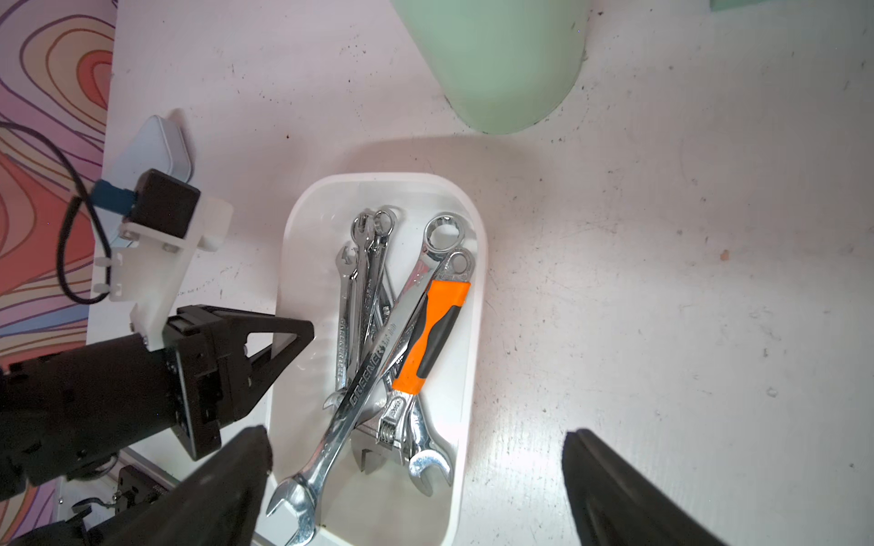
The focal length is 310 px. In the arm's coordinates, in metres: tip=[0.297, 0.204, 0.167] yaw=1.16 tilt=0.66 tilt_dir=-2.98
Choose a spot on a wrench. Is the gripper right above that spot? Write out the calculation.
Wrench: at (298, 490)
Where the gripper would land: (504, 358)
Gap right in the image ≈ -0.148 m
Gap up in the image ≈ -0.096 m
Image right, in the arm's axes = (cos(yaw), sin(yaw)) = (cos(1.16), sin(1.16)) = (0.399, 0.917)
Image up, in the arm's axes = (-sin(yaw), cos(yaw)) = (-0.917, 0.399)
Move = gap right · image right + gap up · image up = -0.148 · (0.399, 0.917) + (-0.096) · (-0.917, 0.399) = (0.029, -0.174) m
New position = tip + move = (0.297, 0.204) + (0.029, -0.174) = (0.326, 0.030) m
Length of the move = √(0.029² + (-0.174)²) = 0.176 m
Lined up (within 0.02 m)? 0.176 ≥ 0.02, so no
